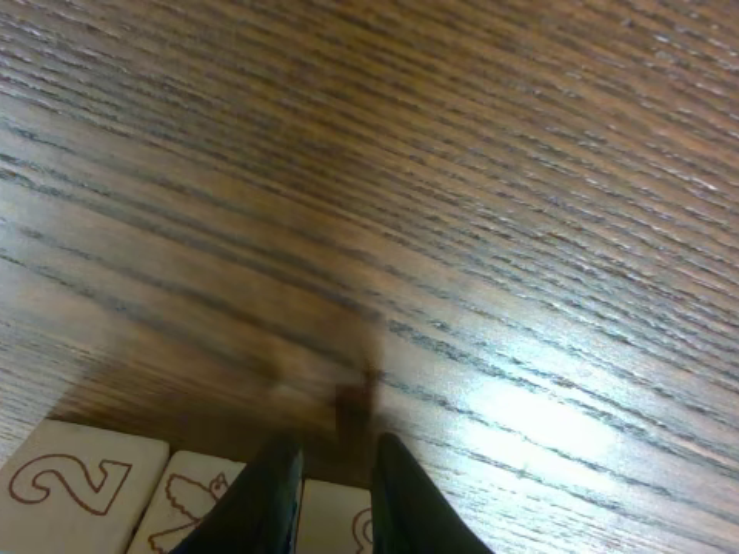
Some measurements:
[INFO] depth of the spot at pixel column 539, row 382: 9.9 centimeters.
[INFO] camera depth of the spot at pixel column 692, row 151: 8.0 centimeters.
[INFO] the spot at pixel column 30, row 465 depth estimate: 9.4 centimeters.
